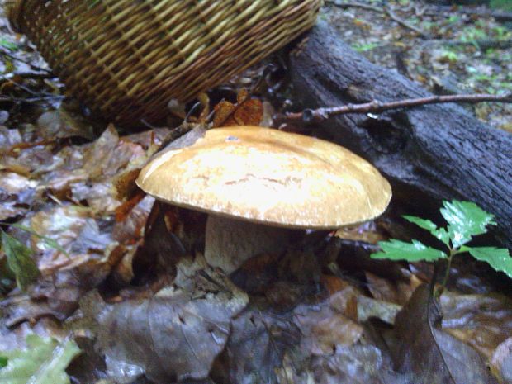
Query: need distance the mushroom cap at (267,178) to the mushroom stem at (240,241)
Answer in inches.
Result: The mushroom cap at (267,178) and the mushroom stem at (240,241) sit about 3 inches from each other.
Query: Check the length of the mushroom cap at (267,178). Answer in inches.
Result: The object referred to as the mushroom cap at (267,178) is roughly 5 inches long.
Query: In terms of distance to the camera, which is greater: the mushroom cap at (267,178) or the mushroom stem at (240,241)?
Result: Between the mushroom cap at (267,178) and the mushroom stem at (240,241), the one lying at greater depth is the mushroom stem.
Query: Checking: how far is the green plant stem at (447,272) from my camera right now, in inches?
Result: The green plant stem at (447,272) lies at roughly 12 inches from the camera.
